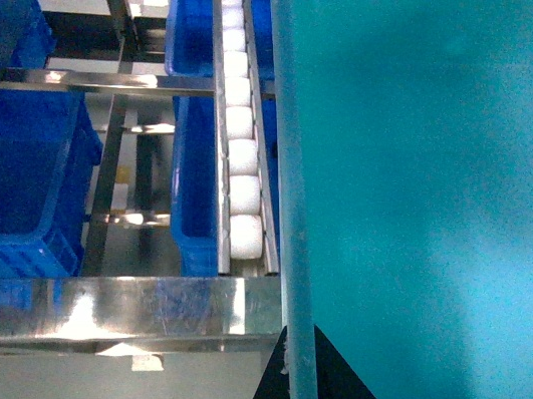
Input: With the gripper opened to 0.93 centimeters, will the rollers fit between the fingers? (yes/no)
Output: No.
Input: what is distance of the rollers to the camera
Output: 33.3 centimeters.
